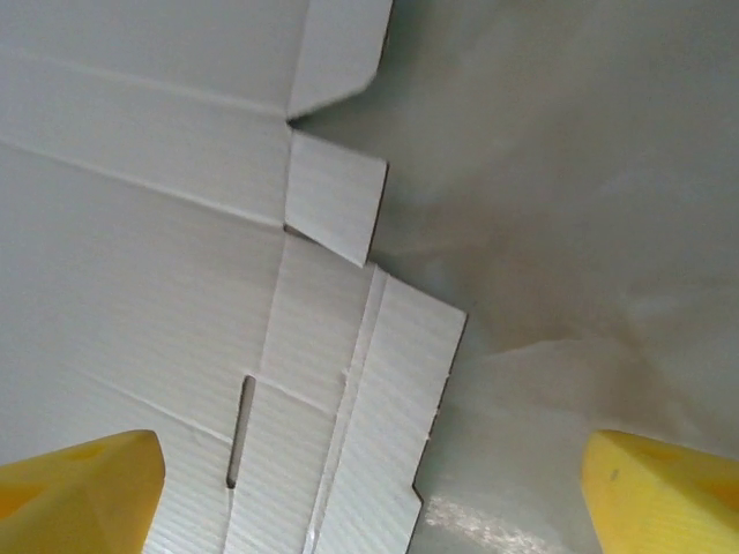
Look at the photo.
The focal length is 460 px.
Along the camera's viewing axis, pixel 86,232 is 150 millimetres out.
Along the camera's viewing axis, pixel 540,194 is 100 millimetres out.
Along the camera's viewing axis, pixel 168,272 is 140 millimetres out.
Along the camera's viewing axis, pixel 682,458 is 76 millimetres out.
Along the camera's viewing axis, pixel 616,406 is 101 millimetres out.
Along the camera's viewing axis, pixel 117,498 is 78 millimetres out.
